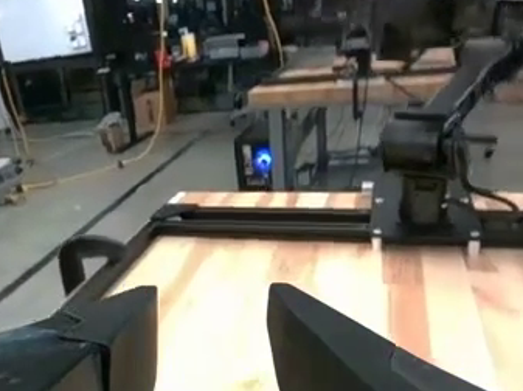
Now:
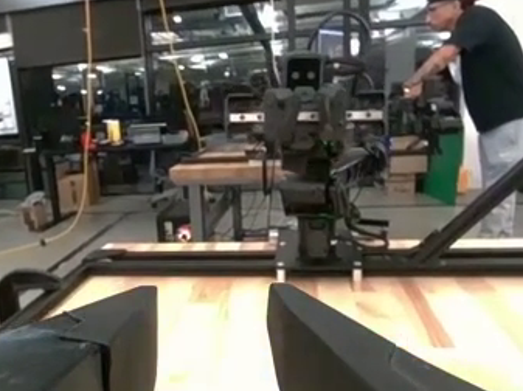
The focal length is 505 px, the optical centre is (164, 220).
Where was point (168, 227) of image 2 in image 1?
[247, 151]
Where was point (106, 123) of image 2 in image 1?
[181, 35]
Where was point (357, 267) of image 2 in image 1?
[475, 239]
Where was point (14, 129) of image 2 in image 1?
[88, 47]
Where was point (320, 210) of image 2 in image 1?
[430, 168]
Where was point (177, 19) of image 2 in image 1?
out of view
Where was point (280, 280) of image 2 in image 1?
[375, 249]
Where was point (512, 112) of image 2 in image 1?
out of view
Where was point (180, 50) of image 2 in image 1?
out of view
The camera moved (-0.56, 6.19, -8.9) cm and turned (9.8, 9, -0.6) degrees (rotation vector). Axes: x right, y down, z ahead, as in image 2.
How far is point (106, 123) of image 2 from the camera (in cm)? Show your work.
Same point in image 1: (181, 35)
Lens distortion: small
With the camera's turn undone = (181, 35) rotated by (-9.8, -9, 0.6) degrees = (104, 127)
Shift in y = 127 - 123 = 4 px, too small to triangulate
Depth ≈ 473.1 cm
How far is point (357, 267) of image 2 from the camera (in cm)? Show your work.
Same point in image 1: (475, 239)
Lens distortion: small
With the camera's turn undone = (475, 239) rotated by (-9.8, -9, 0.6) degrees = (379, 325)
Shift in y = 325 - 267 = 58 px
Pixels from centre = 325 - 220 = 105 px
Depth = (focal length * move down - pixels from centre * move ahead) / shift = (505 * 6.19 - 105 * (-8.9)) / 58 = (3125.95 - (-934.5)) / 58 = 4060.45 / 58 = 70.0 cm
